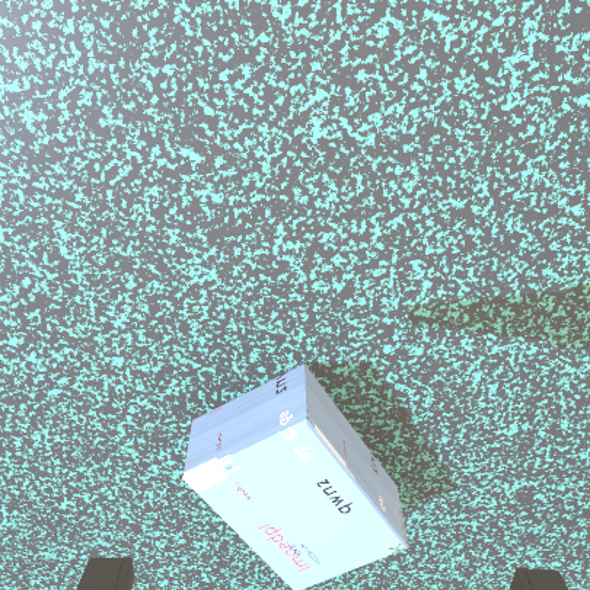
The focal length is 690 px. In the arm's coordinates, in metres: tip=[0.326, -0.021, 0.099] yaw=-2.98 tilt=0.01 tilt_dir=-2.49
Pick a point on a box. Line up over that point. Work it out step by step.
Box: at (295, 481)
Spot straight below the gripper: (307, 315)
Offset right in the image ≈ -0.003 m
Offset up in the image ≈ -0.042 m
Image right, in the arm's axes = (cos(yaw), sin(yaw)) = (cos(-2.98), sin(-2.98)) = (-0.987, -0.161)
Image up, in the arm's axes = (-sin(yaw), cos(yaw)) = (0.161, -0.987)
Move = offset right * image right + offset up * image up = -0.003 * (-0.987, -0.161) + (-0.042) * (0.161, -0.987) = (-0.004, 0.042) m
Goal = tip + move = (0.326, -0.021) + (-0.004, 0.042) = (0.322, 0.021) m
Length of the move = sqrt((-0.004)^2 + 0.042^2) = 0.042 m
Lined up before moving (within 0.02 m)? 0.042 >= 0.02, so no
